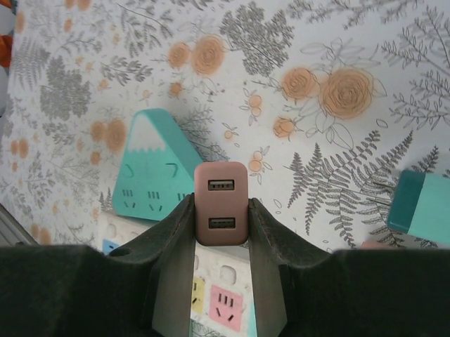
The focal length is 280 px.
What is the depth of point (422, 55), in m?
0.19
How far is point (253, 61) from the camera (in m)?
0.26
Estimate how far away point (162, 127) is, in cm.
27.2
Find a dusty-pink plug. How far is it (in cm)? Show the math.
Position in the image: (221, 184)
Opposite edges: (220, 161), (222, 245)
Size in pixels = √((222 − 220)² + (245 − 161)²) = 84 px
Physical size ≈ 3.9 cm
Distance = focal length × physical size / size in pixels = 280 × 3.9 / 84 = 13.0 cm
